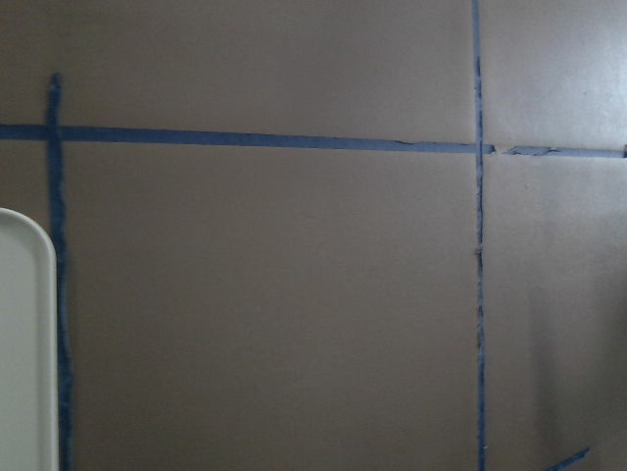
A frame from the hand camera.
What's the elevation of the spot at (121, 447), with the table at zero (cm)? 0.0
